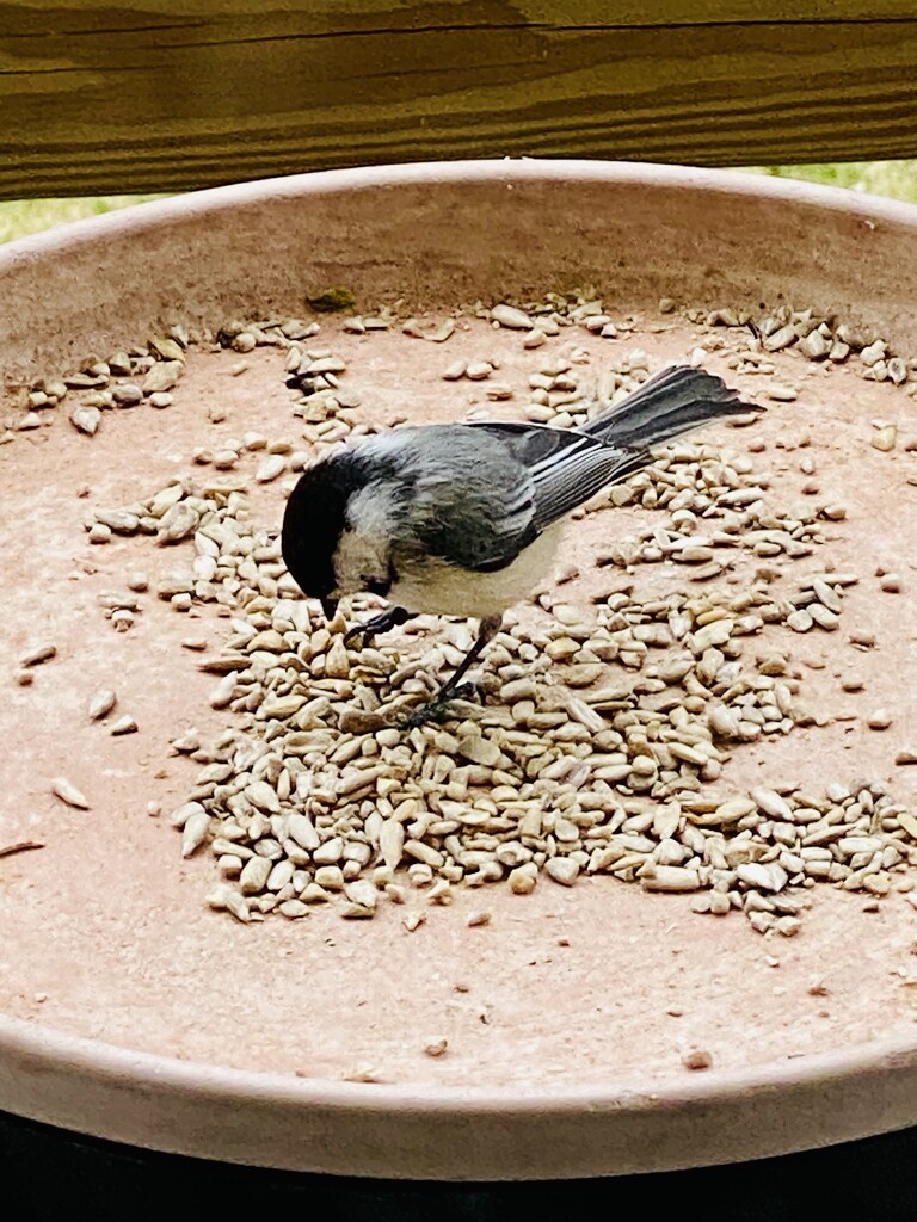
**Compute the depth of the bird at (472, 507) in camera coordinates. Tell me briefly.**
The camera sees the bird at (472, 507) at a depth of 68.2 cm.

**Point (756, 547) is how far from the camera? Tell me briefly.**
Looking through the camera, point (756, 547) is about 75.5 cm away.

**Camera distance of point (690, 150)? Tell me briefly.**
Point (690, 150) has a depth from the camera of 93.2 cm.

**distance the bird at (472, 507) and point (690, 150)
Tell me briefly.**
A straight line from the bird at (472, 507) to point (690, 150) would be 28.7 cm long.

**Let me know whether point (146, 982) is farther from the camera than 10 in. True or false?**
true

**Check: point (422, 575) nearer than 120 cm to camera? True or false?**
true

